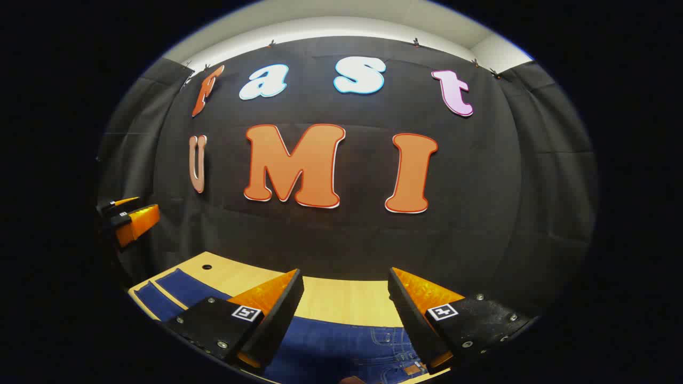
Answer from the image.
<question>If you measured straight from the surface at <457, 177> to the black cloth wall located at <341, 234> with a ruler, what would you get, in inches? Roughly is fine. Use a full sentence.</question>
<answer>The distance of the surface at <457, 177> from the black cloth wall located at <341, 234> is about 20 in.</answer>
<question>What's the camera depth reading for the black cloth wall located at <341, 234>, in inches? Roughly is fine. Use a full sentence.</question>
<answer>The black cloth wall located at <341, 234> sits 24 in from the camera.</answer>
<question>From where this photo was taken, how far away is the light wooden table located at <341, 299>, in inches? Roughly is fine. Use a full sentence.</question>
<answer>The light wooden table located at <341, 299> appears at a camera distance of 20 in.</answer>
